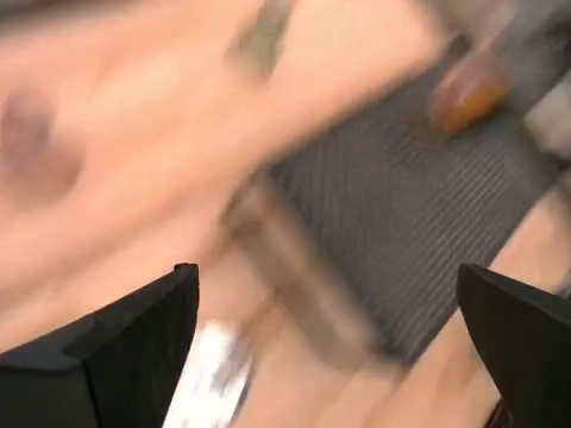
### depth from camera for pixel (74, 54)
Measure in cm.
39.9 centimeters

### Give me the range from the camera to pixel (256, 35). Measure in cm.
48.2 centimeters

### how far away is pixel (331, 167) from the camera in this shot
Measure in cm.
32.8 centimeters

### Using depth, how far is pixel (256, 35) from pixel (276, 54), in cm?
3.3 centimeters

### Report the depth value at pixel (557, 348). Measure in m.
0.070 meters

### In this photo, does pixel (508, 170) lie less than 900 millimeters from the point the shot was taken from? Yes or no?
Yes

